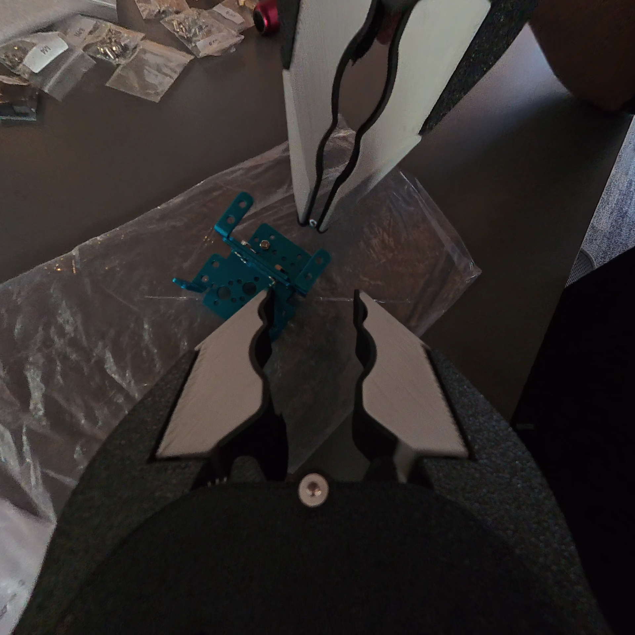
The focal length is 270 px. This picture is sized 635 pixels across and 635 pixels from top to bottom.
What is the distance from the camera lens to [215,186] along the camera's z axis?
0.594 feet

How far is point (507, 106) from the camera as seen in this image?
0.860 ft

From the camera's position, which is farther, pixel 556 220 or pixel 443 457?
pixel 556 220

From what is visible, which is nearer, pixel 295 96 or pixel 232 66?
pixel 295 96

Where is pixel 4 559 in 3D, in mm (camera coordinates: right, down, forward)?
(-130, 101, 111)

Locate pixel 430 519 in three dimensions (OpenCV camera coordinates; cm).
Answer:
(2.0, 3.6, 4.8)

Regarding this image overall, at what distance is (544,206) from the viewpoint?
0.750 ft

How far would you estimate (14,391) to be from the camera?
129 mm

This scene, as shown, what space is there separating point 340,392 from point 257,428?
0.092 metres

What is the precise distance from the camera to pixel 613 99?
25.6cm

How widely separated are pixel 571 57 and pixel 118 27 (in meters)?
0.375

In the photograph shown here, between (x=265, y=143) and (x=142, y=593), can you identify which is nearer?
(x=142, y=593)

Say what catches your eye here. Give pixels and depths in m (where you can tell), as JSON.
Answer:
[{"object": "blue perforated metal bracket assembly", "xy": [254, 275], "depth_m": 0.150}, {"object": "nut", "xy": [312, 222], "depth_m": 0.158}, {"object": "clear plastic bag", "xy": [103, 326]}, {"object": "red cylinder", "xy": [264, 20], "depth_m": 0.223}]

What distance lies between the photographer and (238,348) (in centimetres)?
9.3

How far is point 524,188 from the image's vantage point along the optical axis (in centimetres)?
23.1

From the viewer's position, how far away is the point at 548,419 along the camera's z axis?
0.533 ft

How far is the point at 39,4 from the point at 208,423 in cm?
34.0

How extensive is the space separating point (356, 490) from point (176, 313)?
13.9 centimetres
